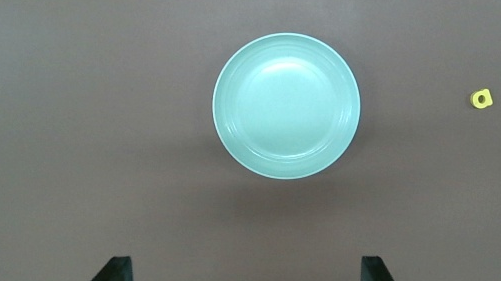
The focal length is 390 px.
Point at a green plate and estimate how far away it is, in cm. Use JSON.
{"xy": [285, 93], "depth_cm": 53.3}
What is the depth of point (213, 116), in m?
0.546
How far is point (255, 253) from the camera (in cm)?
57.3
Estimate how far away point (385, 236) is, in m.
0.564
